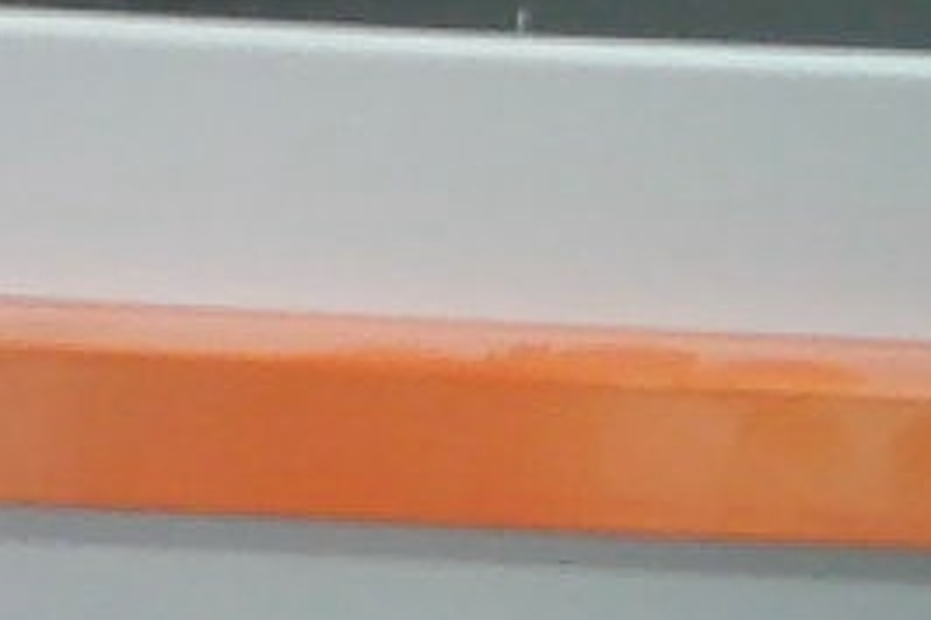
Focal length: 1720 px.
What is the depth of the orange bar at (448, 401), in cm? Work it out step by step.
Actual size ≈ 2.6 cm
Opposite edges: (443, 523), (452, 327)
Apparent size = √((452 - 443)² + (523 - 327)²) = 196 px
Depth = focal length · actual size / apparent size = 1720 · 2.6 / 196 = 22.8 cm
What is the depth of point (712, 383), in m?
0.216
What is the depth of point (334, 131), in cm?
22.5
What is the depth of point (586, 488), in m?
0.219
